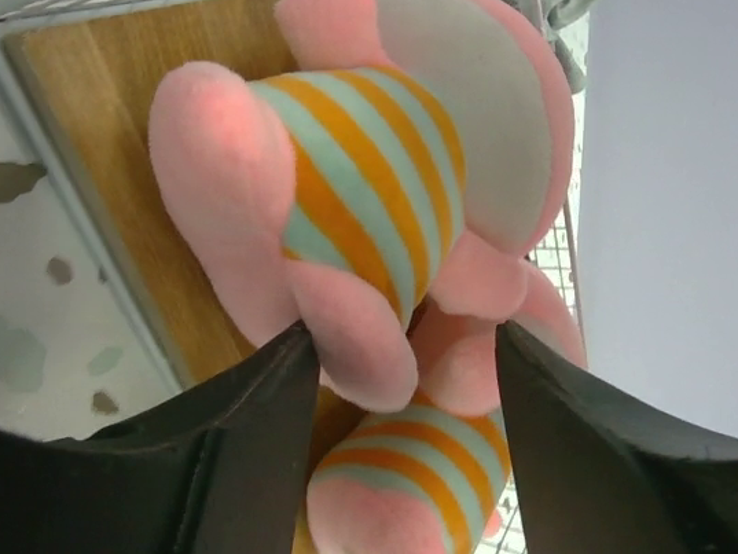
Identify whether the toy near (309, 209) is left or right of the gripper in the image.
Hmm, left.
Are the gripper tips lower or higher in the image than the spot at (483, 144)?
In the image, the gripper tips appear lower than the spot at (483, 144).
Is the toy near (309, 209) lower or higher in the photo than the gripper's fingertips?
In the photo, the toy near (309, 209) appears higher than the gripper's fingertips.
